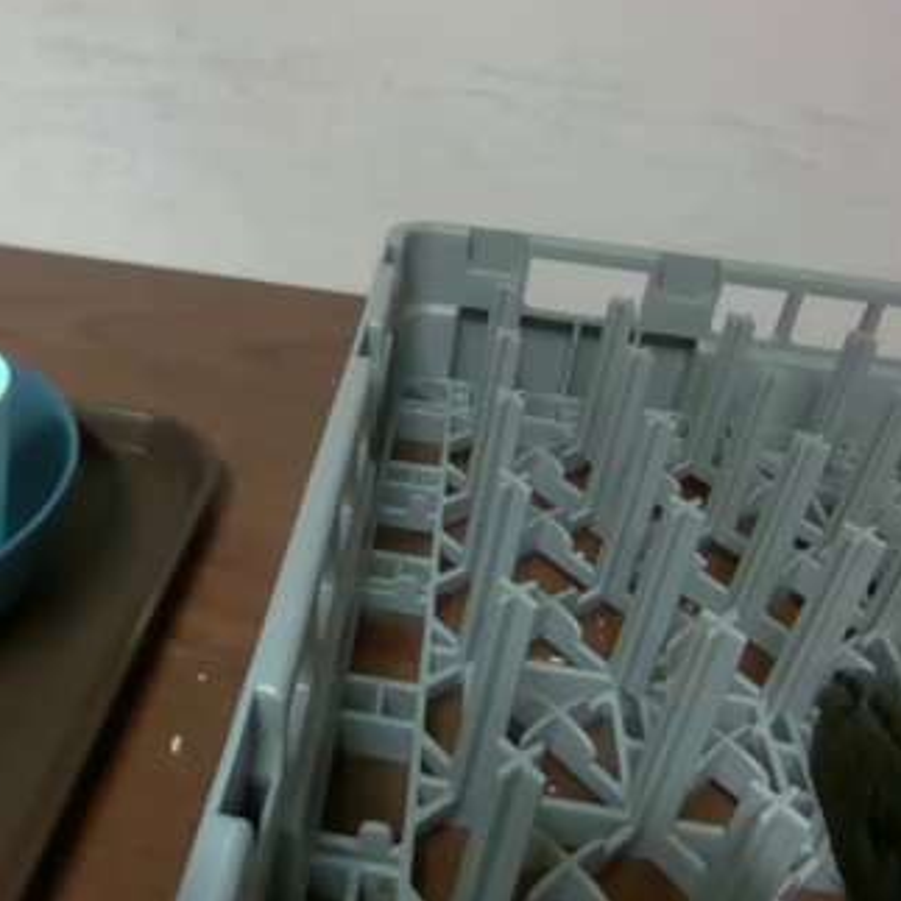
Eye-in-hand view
(1) Would you need to slide right to line up with the brown tray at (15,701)?
Solution: nope
(2) What distance along the pointing axis separates the jaws from the brown tray in cm?
Solution: Around 16.3 centimetres forward.
